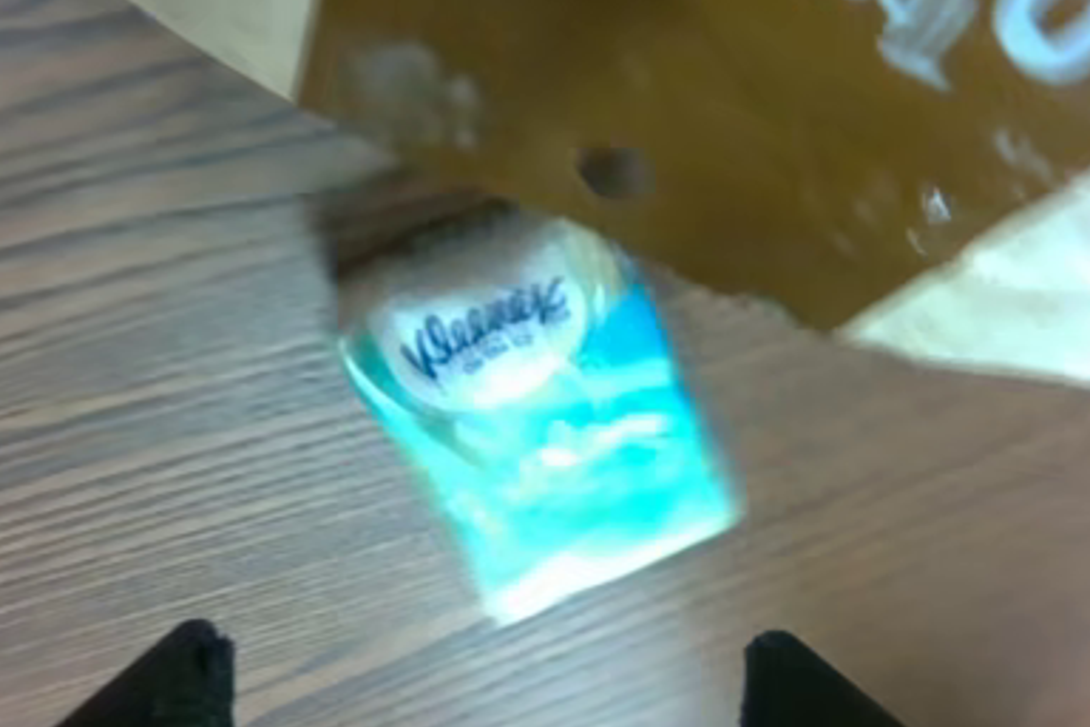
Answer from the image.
2.8 cm wide hole, the teal tissue pack pass or not
Write 1 for yes and 0 for no.
0
